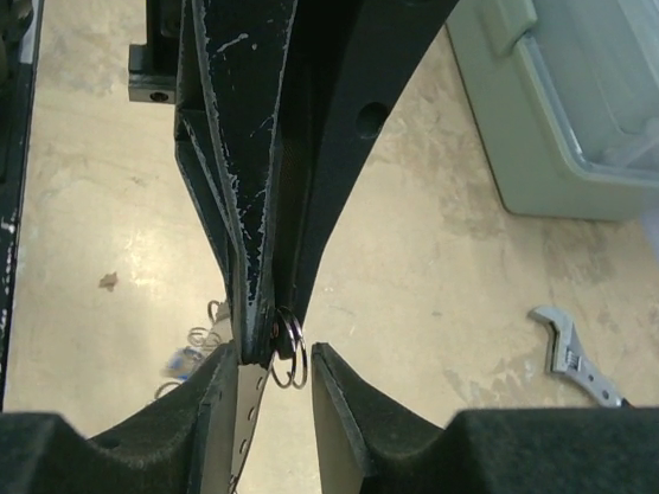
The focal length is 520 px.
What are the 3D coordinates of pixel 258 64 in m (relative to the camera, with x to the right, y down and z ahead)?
(-0.015, -0.038, 0.105)

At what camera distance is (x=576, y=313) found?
576 mm

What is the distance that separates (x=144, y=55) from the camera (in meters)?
0.155

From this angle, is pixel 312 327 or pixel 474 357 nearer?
pixel 312 327

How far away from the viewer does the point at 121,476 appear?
0.045 m

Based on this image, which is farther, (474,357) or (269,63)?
(474,357)

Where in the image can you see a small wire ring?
[288, 355]

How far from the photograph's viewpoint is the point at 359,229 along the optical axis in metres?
0.514

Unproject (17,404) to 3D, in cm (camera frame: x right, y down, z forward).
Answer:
(-22.0, 11.1, 34.2)

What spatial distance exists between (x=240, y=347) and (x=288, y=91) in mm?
71

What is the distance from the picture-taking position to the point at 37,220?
1.303 feet

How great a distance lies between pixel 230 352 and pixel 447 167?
0.508 meters

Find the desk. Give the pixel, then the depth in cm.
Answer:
[90, 222], 41.4 cm

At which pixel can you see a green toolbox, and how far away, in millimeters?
(624, 81), 465 millimeters

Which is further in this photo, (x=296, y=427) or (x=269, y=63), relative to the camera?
(x=296, y=427)

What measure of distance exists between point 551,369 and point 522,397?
0.046 meters

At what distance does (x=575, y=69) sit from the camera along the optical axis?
0.506m

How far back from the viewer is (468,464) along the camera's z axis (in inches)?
1.34

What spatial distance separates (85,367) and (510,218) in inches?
18.20

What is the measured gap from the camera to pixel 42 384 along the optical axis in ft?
1.158
